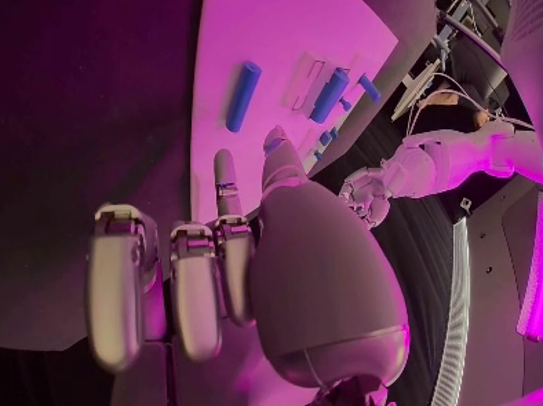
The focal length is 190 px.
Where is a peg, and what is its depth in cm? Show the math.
Pixel: (243, 97)
Edges: (232, 131), (253, 62)
Size in pixels = sqrt((253 - 232)**2 + (131 - 62)**2) = 72 px
Physical size ~ 5.0 cm
Distance from the camera = focal length * physical size / size in pixels = 190 * 5.0 / 72 = 13.2 cm
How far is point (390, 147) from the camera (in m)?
1.702
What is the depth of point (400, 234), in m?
1.484
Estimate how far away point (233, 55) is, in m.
0.118
